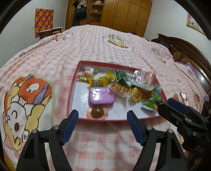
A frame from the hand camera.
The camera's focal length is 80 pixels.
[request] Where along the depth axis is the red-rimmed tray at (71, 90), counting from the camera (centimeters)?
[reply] Depth: 17.0 centimeters.
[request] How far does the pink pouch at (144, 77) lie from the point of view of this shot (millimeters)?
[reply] Depth: 209 millimeters.
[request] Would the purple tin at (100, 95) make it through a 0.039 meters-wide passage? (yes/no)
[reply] No.
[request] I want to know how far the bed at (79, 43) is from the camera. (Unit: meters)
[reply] Close to 0.433 meters.
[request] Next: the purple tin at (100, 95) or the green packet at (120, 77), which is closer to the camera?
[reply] The purple tin.
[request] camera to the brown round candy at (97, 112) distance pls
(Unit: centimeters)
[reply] Maybe 16.0 centimeters.
